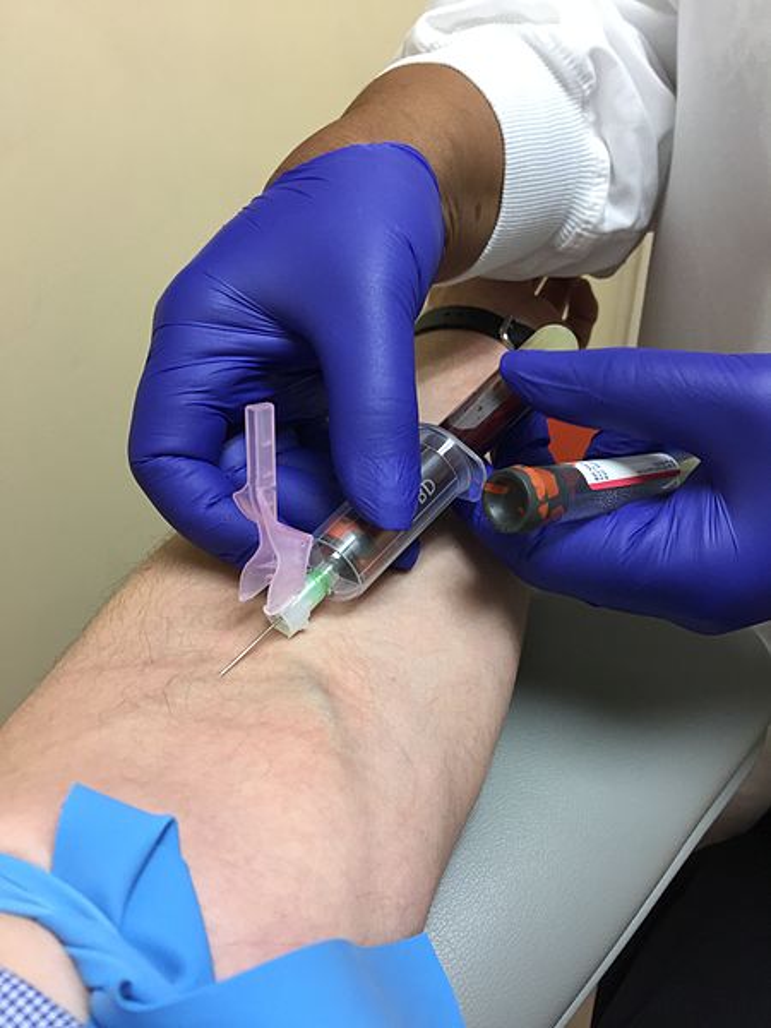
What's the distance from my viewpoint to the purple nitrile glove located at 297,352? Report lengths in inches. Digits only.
17.3
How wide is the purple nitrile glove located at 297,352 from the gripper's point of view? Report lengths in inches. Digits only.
3.3
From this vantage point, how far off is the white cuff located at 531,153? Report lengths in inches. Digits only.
19.4
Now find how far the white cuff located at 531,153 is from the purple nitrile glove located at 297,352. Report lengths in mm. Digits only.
120
